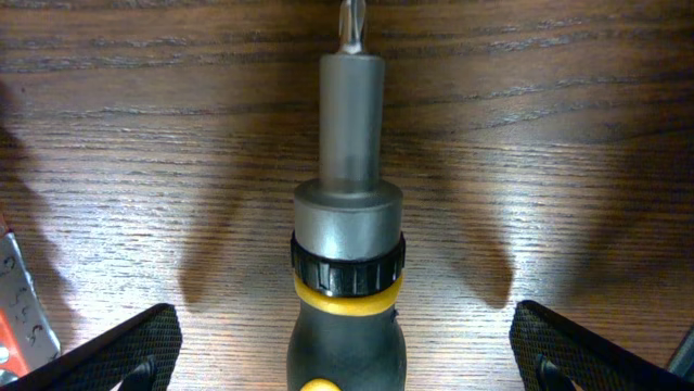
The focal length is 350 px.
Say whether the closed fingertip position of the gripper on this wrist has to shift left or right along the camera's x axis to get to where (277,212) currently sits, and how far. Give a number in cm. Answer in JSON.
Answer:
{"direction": "left", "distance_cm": 1.7}

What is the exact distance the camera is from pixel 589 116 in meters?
0.077

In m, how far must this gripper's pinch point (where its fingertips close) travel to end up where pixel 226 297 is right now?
0.034

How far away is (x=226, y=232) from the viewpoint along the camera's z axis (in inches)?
3.57

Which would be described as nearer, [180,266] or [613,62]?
[613,62]

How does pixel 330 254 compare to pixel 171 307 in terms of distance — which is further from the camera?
pixel 171 307

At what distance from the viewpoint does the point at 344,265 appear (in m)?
0.067

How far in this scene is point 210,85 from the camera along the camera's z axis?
0.075 meters

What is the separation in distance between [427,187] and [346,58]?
3.8cm

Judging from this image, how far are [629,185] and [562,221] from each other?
0.017 metres

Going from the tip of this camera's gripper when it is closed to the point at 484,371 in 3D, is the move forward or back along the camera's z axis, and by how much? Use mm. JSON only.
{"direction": "forward", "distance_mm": 18}

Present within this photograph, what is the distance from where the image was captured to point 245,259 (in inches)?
3.70

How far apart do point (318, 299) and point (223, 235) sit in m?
0.035

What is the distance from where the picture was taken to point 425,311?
0.335 feet

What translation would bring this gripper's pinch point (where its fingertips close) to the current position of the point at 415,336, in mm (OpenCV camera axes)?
(21, 9, 11)

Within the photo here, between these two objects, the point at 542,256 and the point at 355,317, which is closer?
the point at 355,317

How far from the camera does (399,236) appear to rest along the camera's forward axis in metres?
0.072

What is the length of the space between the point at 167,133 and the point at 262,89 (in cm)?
2.5

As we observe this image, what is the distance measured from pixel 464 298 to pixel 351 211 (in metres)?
0.055

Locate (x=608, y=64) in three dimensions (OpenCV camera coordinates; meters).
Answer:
(0.054, -0.027, 0.073)

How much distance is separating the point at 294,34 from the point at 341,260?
0.149 ft

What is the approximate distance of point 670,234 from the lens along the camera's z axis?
0.297 ft

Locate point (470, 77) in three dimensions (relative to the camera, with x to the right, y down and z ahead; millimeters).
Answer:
(26, -25, 74)

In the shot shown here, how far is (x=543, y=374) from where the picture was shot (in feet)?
0.272

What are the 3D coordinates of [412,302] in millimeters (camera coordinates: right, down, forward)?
(18, 30, 101)
